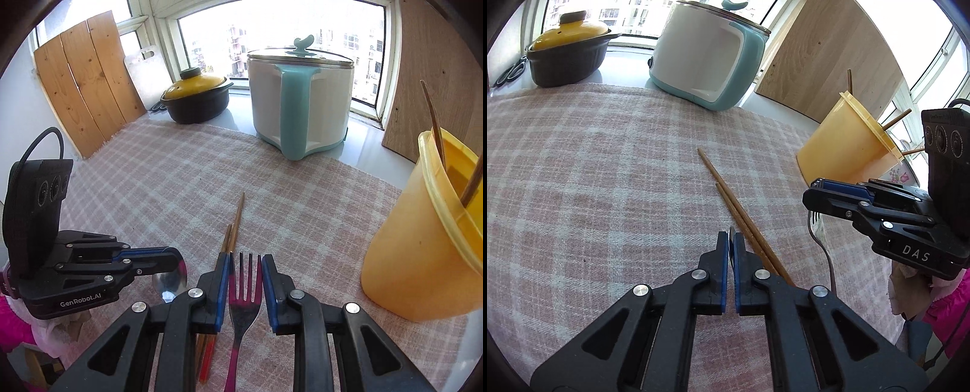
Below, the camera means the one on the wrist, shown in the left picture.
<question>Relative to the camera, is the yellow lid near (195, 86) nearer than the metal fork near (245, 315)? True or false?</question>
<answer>false</answer>
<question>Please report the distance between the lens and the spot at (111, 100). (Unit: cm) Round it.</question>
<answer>approximately 39 cm</answer>
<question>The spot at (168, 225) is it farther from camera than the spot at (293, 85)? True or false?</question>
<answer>true</answer>
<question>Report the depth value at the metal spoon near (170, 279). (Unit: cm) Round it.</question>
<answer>approximately 16 cm</answer>
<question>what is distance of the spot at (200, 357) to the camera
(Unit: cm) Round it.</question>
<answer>approximately 13 cm</answer>
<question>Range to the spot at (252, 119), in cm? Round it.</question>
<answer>approximately 36 cm</answer>
